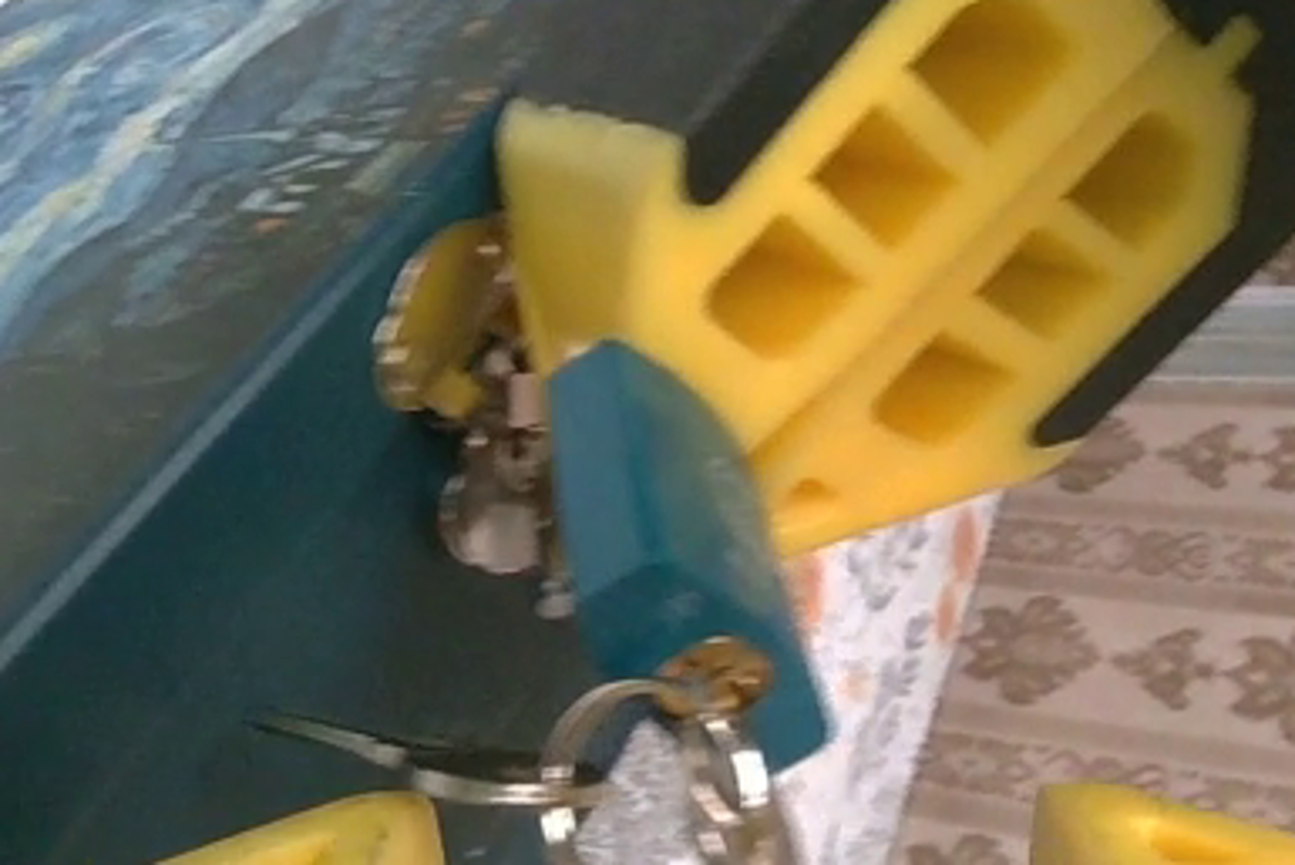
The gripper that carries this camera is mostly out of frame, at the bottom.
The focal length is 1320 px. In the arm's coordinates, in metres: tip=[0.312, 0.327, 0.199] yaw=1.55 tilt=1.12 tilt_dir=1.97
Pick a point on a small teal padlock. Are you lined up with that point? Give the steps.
Small teal padlock: pixel (671, 557)
Going straight down, the gripper lands at: (311, 748)
Error right in the picture ≈ -0.008 m (measured parallel to the ground, though from here the point appears right of the landing spot)
Error up in the picture ≈ 0.023 m
Picture right, in the arm's axes = (cos(yaw), sin(yaw)) = (cos(1.55), sin(1.55)) = (0.021, 1.000)
Picture up, in the arm's axes = (-sin(yaw), cos(yaw)) = (-1.000, 0.021)
Move = error right * picture right + error up * picture up = -0.008 * (0.021, 1.000) + 0.023 * (-1.000, 0.021) = (-0.023, -0.008) m
New position = tip + move = (0.312, 0.327) + (-0.023, -0.008) = (0.289, 0.319) m
Distance to move = sqrt((-0.023)^2 + (-0.008)^2) = 0.024 m
Lined up (within 0.02 m)? 0.024 >= 0.02, so no
